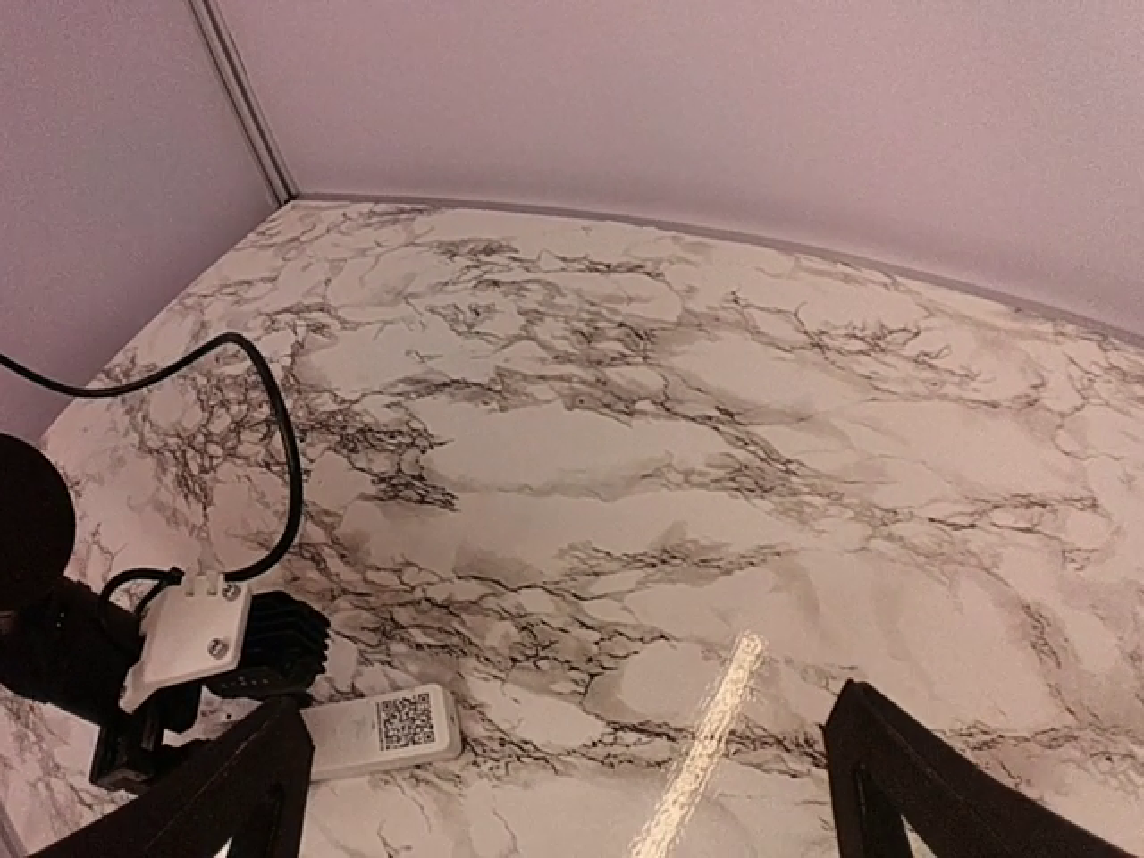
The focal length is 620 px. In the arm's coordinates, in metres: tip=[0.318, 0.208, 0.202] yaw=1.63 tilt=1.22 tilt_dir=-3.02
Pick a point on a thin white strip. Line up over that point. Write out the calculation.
Thin white strip: at (656, 832)
Spot straight below the gripper: (641, 832)
Error right in the image: about 0.007 m
Error up in the image: about 0.000 m
Image right, in the arm's axes = (cos(yaw), sin(yaw)) = (cos(1.63), sin(1.63)) = (-0.059, 0.998)
Image up, in the arm's axes = (-sin(yaw), cos(yaw)) = (-0.998, -0.059)
Move = error right * image right + error up * image up = 0.007 * (-0.059, 0.998) + 0.000 * (-0.998, -0.059) = (0.000, 0.007) m
Goal = tip + move = (0.318, 0.208) + (0.000, 0.007) = (0.318, 0.215) m
Length of the move = sqrt(0.000^2 + 0.007^2) = 0.007 m
Lined up to begin with (within 0.02 m)? 0.007 < 0.02, so yes
